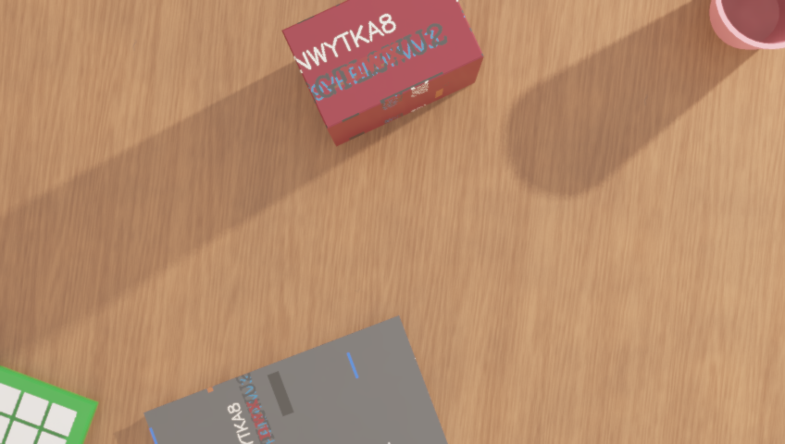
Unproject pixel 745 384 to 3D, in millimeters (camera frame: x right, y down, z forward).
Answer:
(225, 103, 1498)

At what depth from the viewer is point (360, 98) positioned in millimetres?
1325

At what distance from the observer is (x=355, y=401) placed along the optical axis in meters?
1.49

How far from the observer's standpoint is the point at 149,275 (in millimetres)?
1502

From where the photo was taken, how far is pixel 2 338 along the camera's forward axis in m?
1.50

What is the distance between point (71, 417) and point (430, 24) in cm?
36.0

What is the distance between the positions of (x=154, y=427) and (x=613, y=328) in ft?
0.98

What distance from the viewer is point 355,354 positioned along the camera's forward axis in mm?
1486

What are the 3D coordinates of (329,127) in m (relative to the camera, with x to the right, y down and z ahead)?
(-0.036, -0.053, 1.325)

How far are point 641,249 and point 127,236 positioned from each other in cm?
32.8

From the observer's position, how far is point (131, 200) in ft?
4.93

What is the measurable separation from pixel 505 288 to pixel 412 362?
77 mm

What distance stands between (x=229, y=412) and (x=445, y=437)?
13.9 centimetres

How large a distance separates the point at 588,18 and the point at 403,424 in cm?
28.4

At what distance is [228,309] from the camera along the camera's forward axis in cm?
150.1

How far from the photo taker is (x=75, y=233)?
4.932 ft

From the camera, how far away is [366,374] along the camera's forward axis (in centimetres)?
148.6

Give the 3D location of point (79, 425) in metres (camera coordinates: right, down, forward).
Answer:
(-0.198, 0.129, 1.486)
